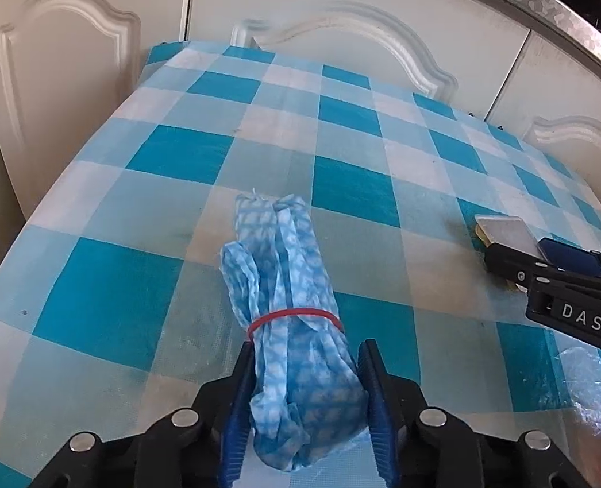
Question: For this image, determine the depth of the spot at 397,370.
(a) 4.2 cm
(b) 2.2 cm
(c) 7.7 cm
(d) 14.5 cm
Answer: (d)

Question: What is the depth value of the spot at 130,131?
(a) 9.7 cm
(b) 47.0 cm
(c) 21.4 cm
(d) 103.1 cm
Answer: (c)

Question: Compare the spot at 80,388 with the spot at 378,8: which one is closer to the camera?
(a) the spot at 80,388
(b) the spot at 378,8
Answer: (a)

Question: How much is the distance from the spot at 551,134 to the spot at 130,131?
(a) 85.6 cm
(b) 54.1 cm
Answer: (b)

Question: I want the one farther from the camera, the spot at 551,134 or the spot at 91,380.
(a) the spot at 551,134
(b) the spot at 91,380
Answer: (a)

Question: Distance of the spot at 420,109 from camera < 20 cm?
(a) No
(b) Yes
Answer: (a)

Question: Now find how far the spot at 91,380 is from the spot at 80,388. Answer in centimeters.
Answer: 0.6 cm.

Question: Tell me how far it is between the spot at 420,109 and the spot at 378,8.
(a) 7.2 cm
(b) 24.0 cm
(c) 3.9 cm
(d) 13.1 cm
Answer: (d)

